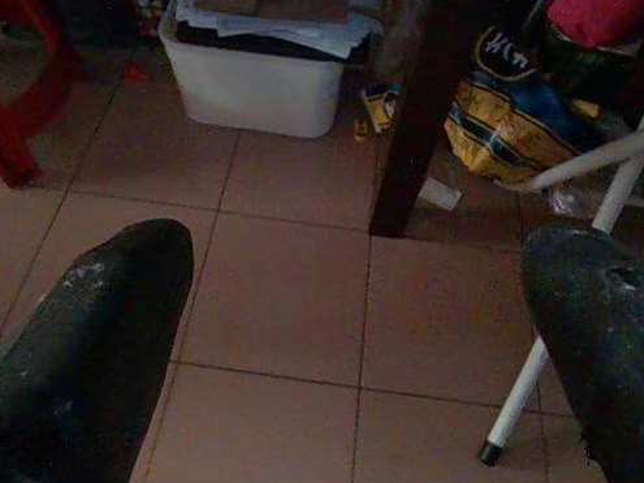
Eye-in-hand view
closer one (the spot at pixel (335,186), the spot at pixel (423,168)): The spot at pixel (423,168).
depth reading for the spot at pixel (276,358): 81.2 cm.
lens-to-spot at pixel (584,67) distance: 88.5 cm.
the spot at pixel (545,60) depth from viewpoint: 92.1 cm.
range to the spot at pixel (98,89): 103.6 cm.
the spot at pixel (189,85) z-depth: 91.2 cm.
